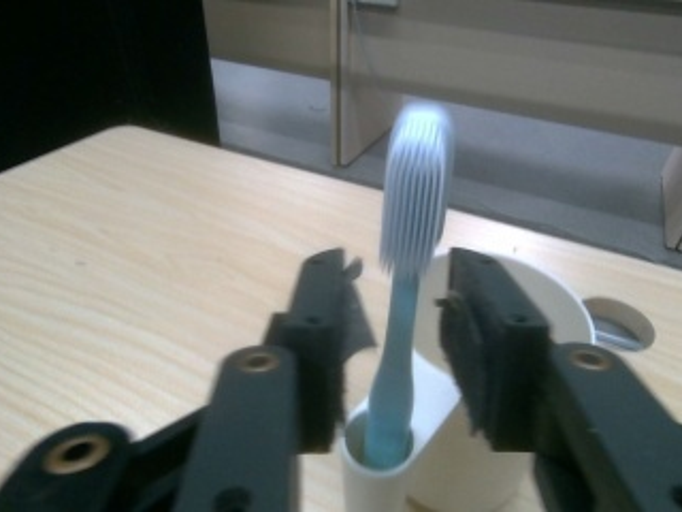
At which pixel can you see a blue toothbrush, and how far away, in mm? Answer "absent" if you can't see it. Answer: (410, 265), 85 millimetres
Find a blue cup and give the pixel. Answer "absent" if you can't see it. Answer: absent
